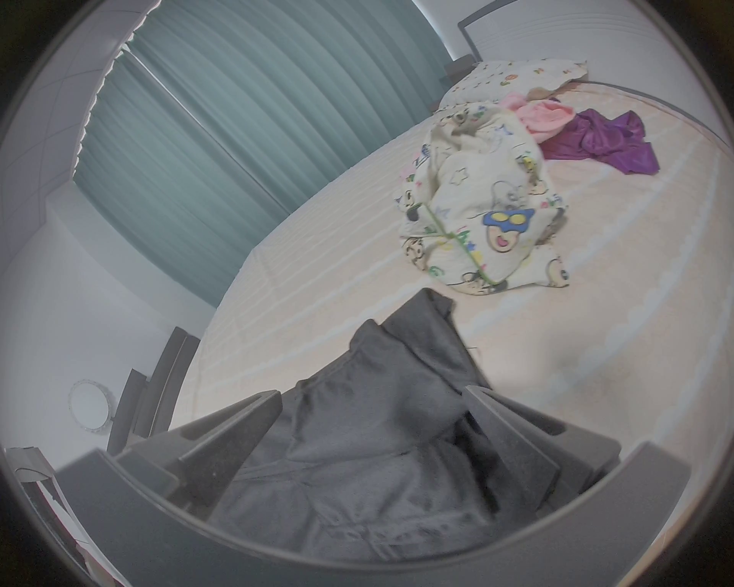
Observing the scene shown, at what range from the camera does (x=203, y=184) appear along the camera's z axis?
3.983 feet

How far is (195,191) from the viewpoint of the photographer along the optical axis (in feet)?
4.065

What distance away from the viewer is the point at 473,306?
173 mm

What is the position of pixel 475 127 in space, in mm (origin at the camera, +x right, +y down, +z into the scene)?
(128, -195, 171)

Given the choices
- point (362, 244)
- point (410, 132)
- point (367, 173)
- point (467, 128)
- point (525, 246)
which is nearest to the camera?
point (525, 246)

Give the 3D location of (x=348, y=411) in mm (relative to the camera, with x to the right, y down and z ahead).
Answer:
(-16, 108, 165)

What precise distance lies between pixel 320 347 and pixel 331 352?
24 millimetres

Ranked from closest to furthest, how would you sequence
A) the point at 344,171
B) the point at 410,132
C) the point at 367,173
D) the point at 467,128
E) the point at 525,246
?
the point at 525,246
the point at 467,128
the point at 367,173
the point at 410,132
the point at 344,171

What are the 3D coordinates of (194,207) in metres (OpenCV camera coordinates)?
(-1.531, -0.765, 1.330)

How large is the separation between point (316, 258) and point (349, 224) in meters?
0.113

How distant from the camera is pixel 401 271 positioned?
259 millimetres

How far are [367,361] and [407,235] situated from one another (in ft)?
0.452

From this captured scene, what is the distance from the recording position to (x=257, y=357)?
354 mm

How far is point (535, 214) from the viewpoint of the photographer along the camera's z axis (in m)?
0.134

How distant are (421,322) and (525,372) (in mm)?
97

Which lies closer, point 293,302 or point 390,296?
point 390,296

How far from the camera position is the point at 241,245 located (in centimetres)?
167.7

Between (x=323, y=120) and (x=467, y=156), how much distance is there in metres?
1.440

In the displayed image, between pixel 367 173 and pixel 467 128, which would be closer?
pixel 467 128

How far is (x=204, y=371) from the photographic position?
20.44 inches

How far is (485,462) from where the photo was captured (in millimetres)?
88

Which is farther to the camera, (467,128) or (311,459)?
(467,128)

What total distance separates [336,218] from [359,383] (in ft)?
1.601
